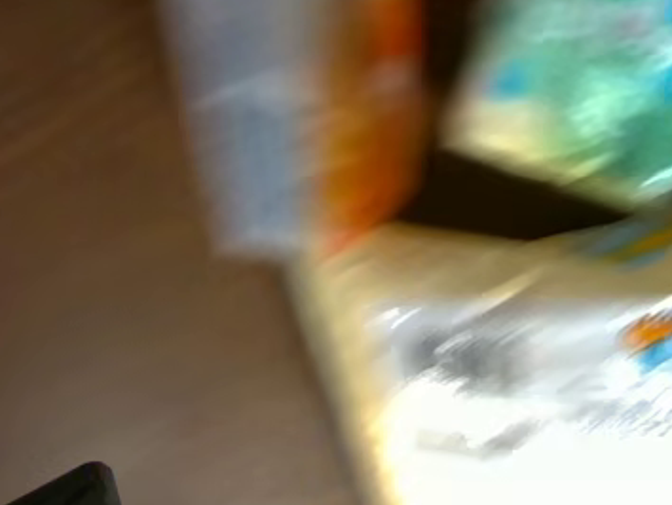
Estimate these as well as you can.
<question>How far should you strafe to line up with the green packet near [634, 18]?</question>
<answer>Best guess: 4.3 cm to the right.</answer>
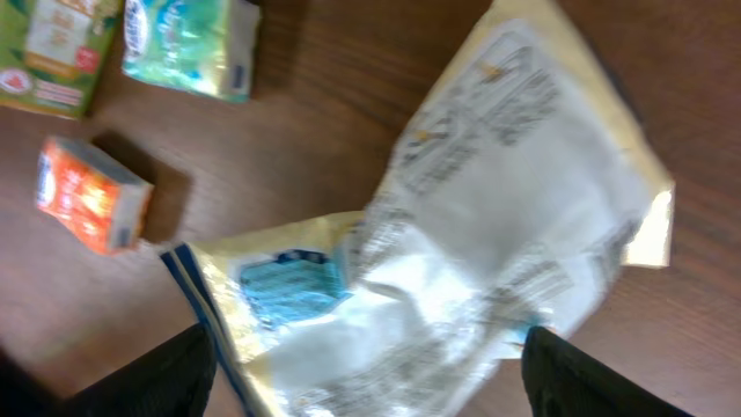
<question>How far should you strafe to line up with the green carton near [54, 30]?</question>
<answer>Best guess: 19.1 cm to the left.</answer>
